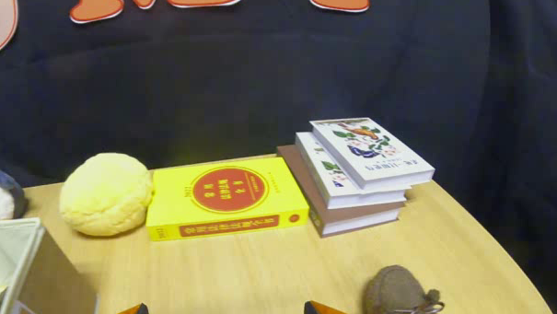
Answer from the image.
[request] How far is the yellow book at pixel 226,198 from me, looking through this camera (millimeters)? Use a full sentence.
[reply] The yellow book at pixel 226,198 is at a depth of 479 mm.
[request] In three-dimensional space, how far apart are the round yellow cushion at pixel 108,193 and the light wooden counter at pixel 228,286 (millimeters)? Use a full sentence.
[reply] Going straight from the round yellow cushion at pixel 108,193 to the light wooden counter at pixel 228,286 covers 231 mm.
[request] Quick sanity check: the round yellow cushion at pixel 108,193 more than 280 mm out from the camera?
[reply] yes
[request] Let me check the distance from the yellow book at pixel 226,198 to the point at 291,194. Answer in millimeters. Use a full sentence.
[reply] A string stretched from the yellow book at pixel 226,198 to the point at 291,194 would measure 107 mm.
